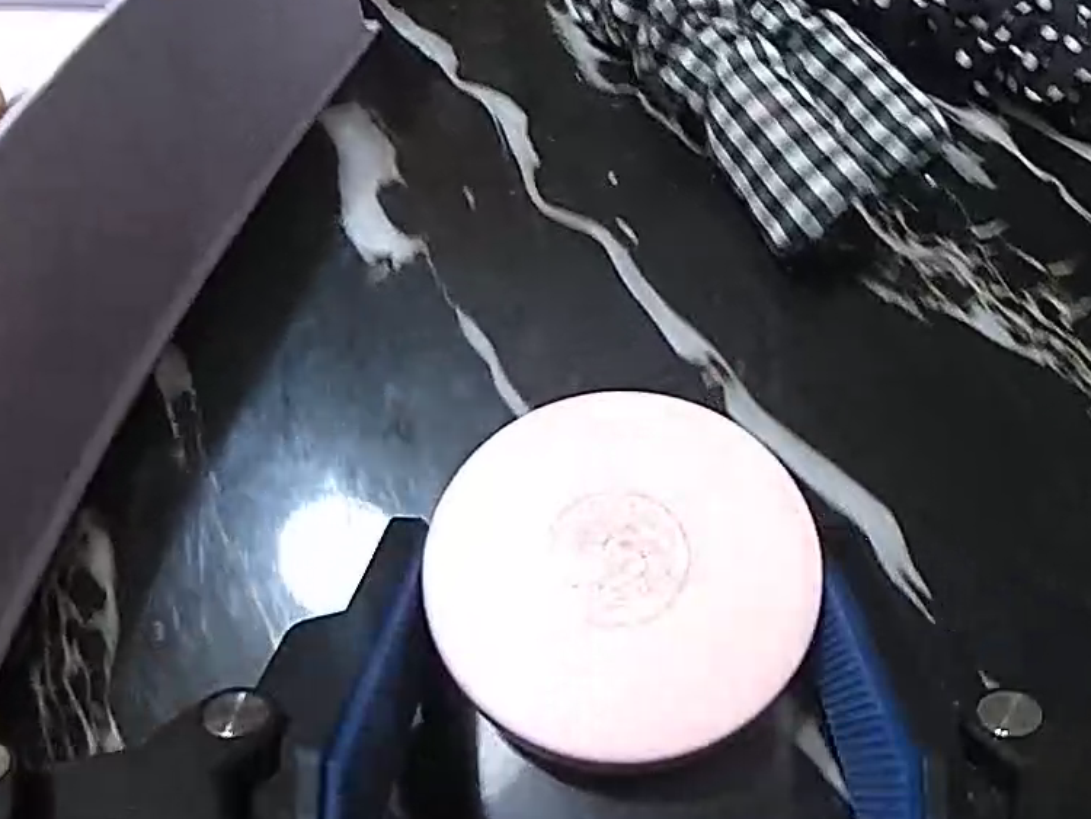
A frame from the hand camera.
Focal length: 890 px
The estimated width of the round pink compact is 4.9 cm.
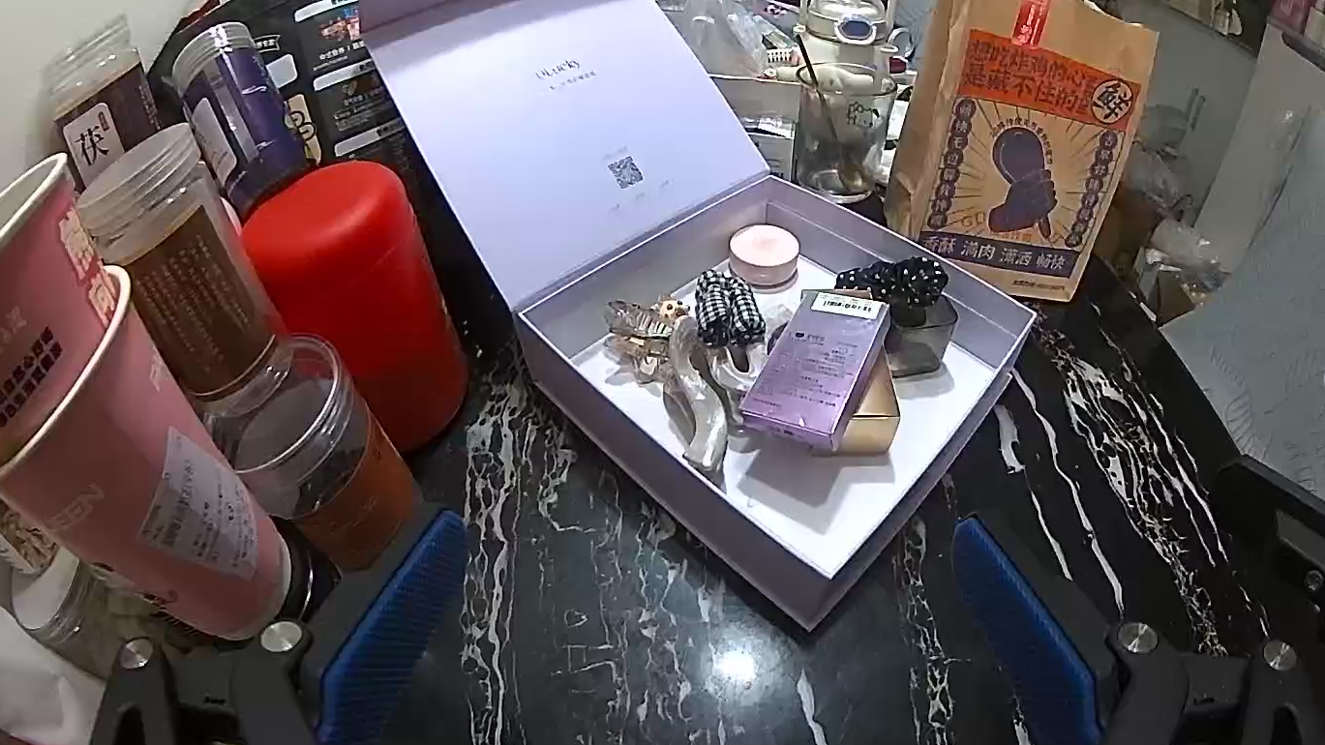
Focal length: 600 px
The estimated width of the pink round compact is 4.9 cm.
